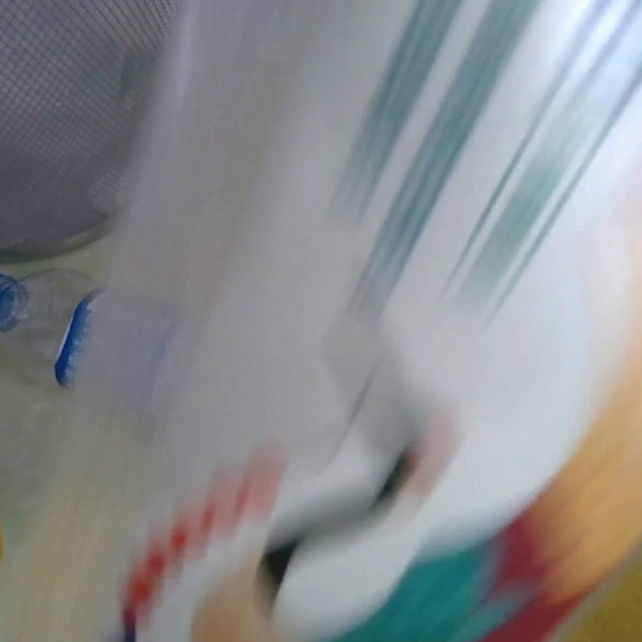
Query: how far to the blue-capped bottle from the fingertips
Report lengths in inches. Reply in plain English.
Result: About 9.8 inches.
